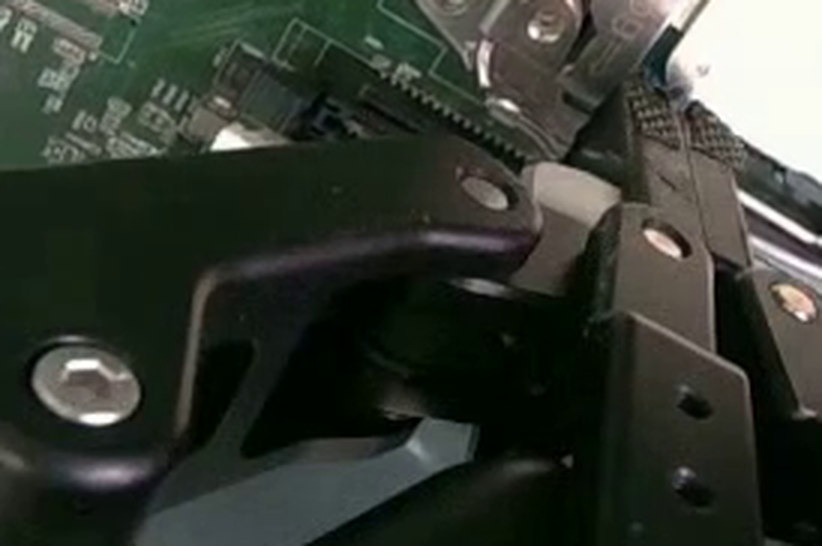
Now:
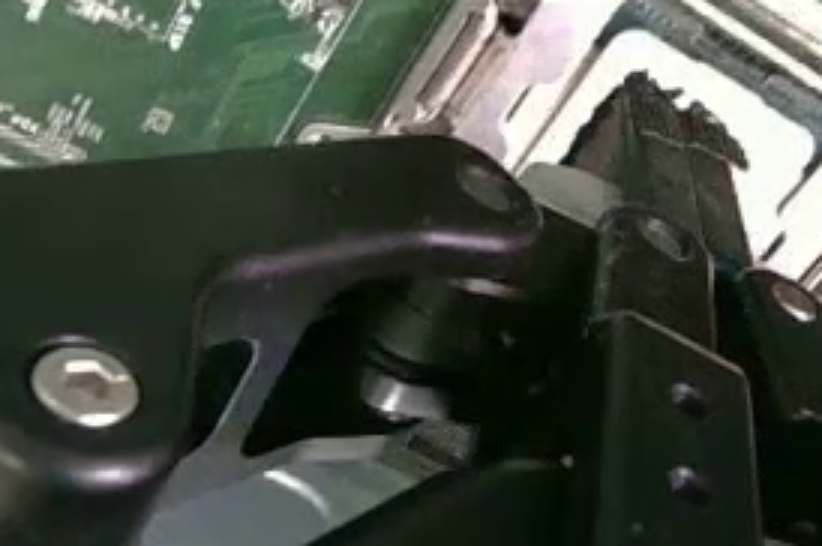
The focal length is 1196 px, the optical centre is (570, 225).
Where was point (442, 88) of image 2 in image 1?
out of view
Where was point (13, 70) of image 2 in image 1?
out of view
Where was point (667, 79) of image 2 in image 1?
out of view
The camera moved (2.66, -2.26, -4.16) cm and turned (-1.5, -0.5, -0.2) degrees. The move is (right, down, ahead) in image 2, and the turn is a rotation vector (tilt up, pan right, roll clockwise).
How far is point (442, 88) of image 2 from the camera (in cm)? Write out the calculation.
Match in image 1: out of view, so can't triangulate
Depth ~ 18.7 cm
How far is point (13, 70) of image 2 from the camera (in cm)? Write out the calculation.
Match in image 1: out of view, so can't triangulate
Depth ~ 19.5 cm
